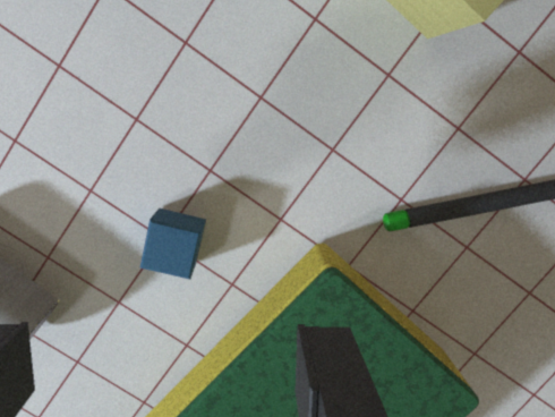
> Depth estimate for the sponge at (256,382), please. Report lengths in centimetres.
That's 16.1 cm.
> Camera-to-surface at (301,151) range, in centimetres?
Looks like 17.7 cm.
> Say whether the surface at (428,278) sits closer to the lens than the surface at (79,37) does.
no
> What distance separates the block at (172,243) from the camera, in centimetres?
16.4 cm, roughly.
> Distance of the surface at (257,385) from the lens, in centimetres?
16.1 cm from the camera.
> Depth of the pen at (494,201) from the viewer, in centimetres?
Around 17.7 cm.
